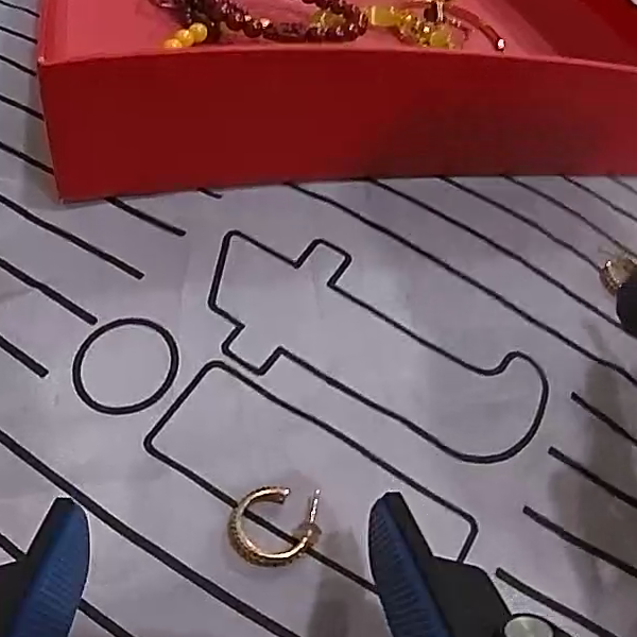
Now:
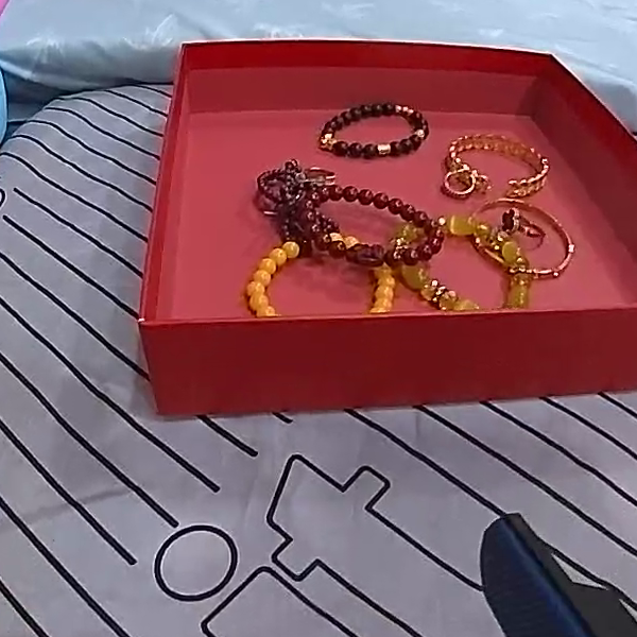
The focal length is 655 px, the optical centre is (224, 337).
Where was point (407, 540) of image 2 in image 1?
[383, 319]
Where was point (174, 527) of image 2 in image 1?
[93, 324]
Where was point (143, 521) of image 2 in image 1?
[53, 323]
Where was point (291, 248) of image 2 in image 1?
[198, 30]
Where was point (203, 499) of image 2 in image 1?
[125, 289]
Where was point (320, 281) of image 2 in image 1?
hidden
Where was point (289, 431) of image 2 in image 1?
[220, 207]
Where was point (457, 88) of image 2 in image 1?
out of view
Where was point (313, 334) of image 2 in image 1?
[253, 71]
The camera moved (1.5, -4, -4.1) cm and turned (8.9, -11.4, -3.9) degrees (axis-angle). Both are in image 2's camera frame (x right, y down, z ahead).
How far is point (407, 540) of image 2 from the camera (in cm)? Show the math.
In image 1: (383, 319)
Lens distortion: too large to triangulate
Estimated depth ≈ 19.6 cm
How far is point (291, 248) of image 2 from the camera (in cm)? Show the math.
In image 1: (198, 30)
Lens distortion: too large to triangulate
Estimated depth ≈ 28.3 cm
